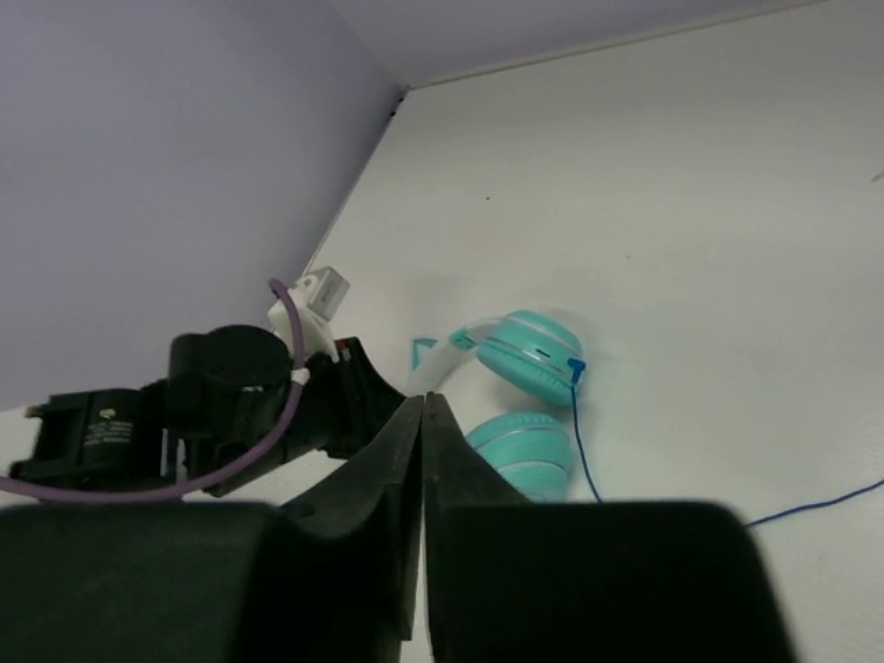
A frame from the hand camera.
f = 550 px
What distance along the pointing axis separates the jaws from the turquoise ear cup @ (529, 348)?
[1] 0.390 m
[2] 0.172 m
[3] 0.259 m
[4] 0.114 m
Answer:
2
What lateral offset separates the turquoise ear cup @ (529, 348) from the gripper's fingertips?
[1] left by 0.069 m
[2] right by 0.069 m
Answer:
2
